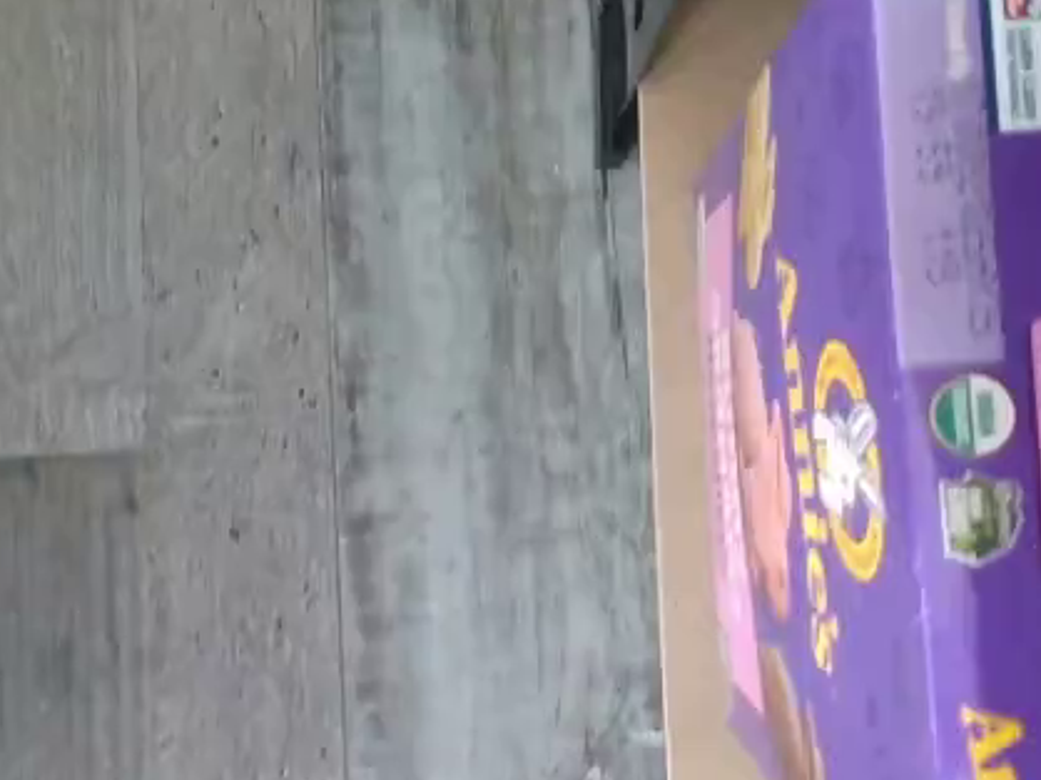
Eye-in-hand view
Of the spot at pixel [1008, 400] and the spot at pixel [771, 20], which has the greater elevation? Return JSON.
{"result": "spot at pixel [1008, 400]"}

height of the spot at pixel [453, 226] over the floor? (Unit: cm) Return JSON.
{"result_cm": 0.0}

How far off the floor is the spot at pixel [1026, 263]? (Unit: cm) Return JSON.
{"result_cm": 27.6}

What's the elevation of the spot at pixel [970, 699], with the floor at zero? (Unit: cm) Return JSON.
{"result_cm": 27.4}

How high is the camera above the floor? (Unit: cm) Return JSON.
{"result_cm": 45.7}

